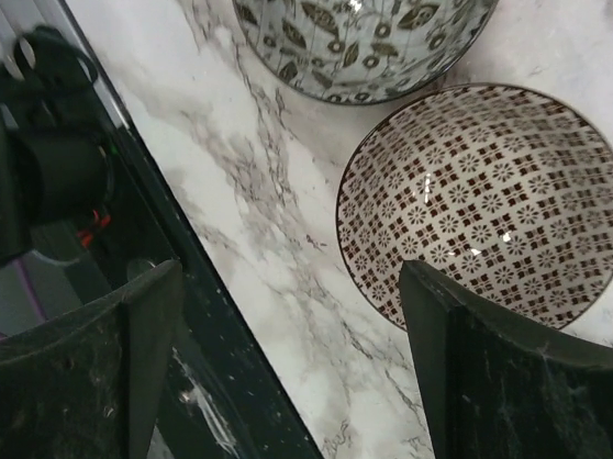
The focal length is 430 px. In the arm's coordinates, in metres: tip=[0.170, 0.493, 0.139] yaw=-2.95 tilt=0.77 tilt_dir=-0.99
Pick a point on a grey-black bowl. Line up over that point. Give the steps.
Grey-black bowl: pixel (369, 13)
Going straight down, the gripper lands at: (334, 232)
Gap right in the picture ≈ 0.004 m
Gap up in the picture ≈ 0.106 m
Picture right, in the arm's axes = (cos(yaw), sin(yaw)) = (cos(-2.95), sin(-2.95)) = (-0.982, -0.190)
Picture up, in the arm's axes = (-sin(yaw), cos(yaw)) = (0.190, -0.982)
Move = gap right × picture right + gap up × picture up = 0.004 × (-0.982, -0.190) + 0.106 × (0.190, -0.982) = (0.016, -0.105) m
Goal = tip + move = (0.170, 0.493) + (0.016, -0.105) = (0.186, 0.388) m
Distance to move = √(0.016² + (-0.105)²) = 0.106 m
Lined up to begin with (within 0.02 m)? 0.106 ≥ 0.02, so no
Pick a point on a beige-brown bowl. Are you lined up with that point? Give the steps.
Beige-brown bowl: pixel (485, 205)
Going straight down, the gripper lands at: (334, 232)
Gap right in the picture ≈ 0.066 m
Gap up in the picture ≈ 0.009 m
Picture right, in the arm's axes = (cos(yaw), sin(yaw)) = (cos(-2.95), sin(-2.95)) = (-0.982, -0.190)
Picture up, in the arm's axes = (-sin(yaw), cos(yaw)) = (0.190, -0.982)
Move = gap right × picture right + gap up × picture up = 0.066 × (-0.982, -0.190) + 0.009 × (0.190, -0.982) = (-0.063, -0.021) m
Goal = tip + move = (0.170, 0.493) + (-0.063, -0.021) = (0.107, 0.472) m
Distance to move = √((-0.063)² + (-0.021)²) = 0.066 m
Lined up (within 0.02 m)? 0.066 ≥ 0.02, so no
